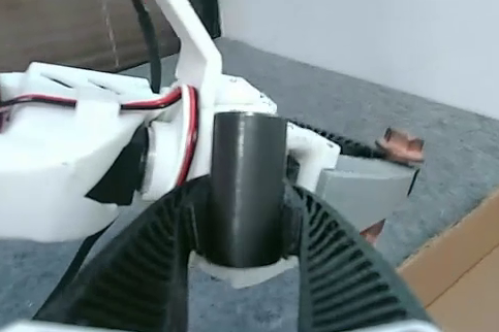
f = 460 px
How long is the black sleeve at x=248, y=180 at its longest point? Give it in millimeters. It comes to about 37 mm.
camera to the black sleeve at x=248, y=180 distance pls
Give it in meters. The depth is 0.113 m.
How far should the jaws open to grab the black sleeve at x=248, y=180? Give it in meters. My estimate is 0.018 m.
